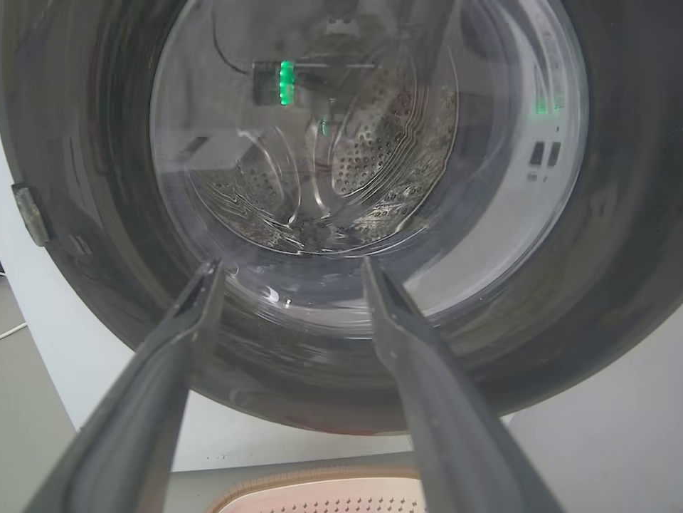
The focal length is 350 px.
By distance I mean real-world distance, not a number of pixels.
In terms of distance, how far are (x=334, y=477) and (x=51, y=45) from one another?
1.540 ft

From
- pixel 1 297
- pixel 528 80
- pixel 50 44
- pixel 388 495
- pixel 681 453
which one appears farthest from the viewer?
pixel 1 297

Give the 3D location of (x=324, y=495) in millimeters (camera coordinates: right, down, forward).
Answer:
(-21, 276, 405)

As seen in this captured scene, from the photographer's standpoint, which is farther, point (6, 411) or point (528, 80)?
point (6, 411)

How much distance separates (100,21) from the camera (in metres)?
0.196

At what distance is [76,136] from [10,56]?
0.191 feet

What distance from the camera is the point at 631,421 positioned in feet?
2.252

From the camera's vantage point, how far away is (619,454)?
0.625 metres

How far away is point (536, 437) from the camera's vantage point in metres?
0.641

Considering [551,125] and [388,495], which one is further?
[388,495]

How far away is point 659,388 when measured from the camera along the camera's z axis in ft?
2.502

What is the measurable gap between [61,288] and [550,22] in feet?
1.585

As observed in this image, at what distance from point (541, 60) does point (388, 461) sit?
0.547 metres

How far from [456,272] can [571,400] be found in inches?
20.41

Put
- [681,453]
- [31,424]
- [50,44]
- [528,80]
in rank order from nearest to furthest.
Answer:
[50,44] → [528,80] → [31,424] → [681,453]

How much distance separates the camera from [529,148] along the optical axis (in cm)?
34.6

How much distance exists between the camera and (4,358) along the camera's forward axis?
2.088 ft

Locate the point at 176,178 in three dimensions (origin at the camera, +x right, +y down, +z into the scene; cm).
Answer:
(-14.5, -6.9, 29.3)

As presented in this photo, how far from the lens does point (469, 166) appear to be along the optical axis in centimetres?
36.1

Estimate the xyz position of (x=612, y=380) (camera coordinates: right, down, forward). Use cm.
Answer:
(55.8, 25.7, 77.0)

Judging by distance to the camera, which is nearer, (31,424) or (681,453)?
(31,424)

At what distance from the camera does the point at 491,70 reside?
1.008 ft

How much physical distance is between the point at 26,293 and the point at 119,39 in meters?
0.248
